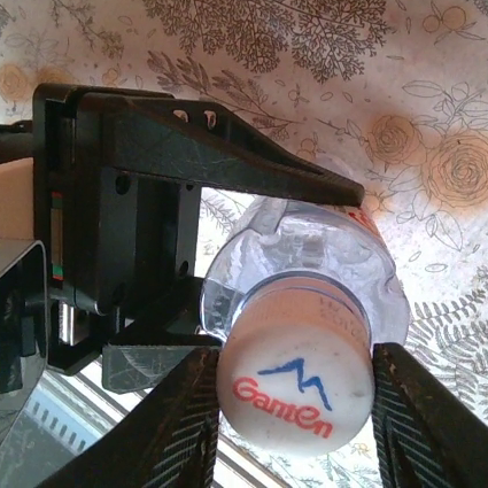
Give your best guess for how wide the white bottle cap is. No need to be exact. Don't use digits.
Three centimetres.
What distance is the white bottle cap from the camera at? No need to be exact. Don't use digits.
Eight centimetres.
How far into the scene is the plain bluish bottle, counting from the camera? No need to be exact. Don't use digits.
Nine centimetres.
